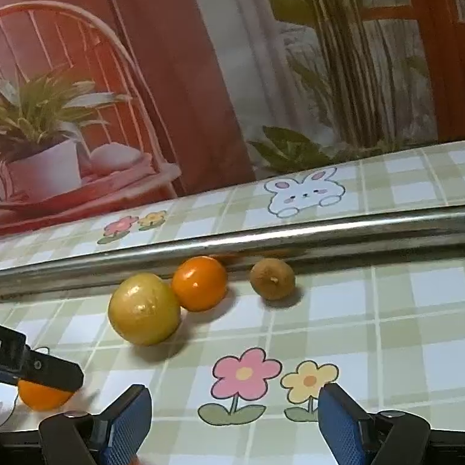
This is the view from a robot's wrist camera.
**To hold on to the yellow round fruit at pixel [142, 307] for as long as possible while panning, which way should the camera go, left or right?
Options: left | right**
left

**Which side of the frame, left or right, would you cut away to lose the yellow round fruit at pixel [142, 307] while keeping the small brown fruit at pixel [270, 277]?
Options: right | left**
left

